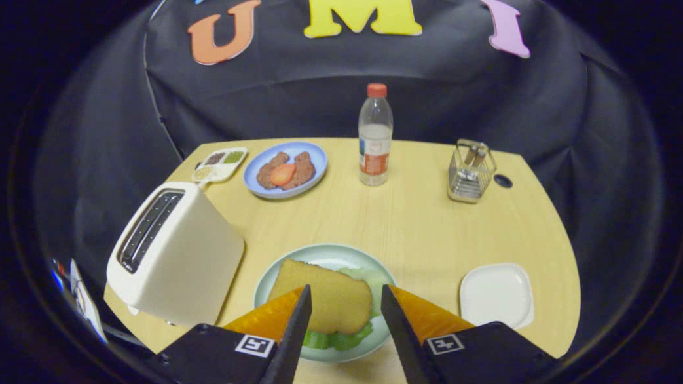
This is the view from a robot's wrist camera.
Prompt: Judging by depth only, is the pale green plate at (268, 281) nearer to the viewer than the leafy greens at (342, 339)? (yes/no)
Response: No.

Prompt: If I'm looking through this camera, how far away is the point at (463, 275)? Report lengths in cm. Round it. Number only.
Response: 26

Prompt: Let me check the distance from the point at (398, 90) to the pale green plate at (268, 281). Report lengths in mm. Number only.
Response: 650

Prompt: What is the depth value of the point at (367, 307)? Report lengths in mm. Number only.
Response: 196

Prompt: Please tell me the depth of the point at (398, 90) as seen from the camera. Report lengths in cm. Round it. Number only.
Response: 56

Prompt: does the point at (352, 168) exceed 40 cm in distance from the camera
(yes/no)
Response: Yes.

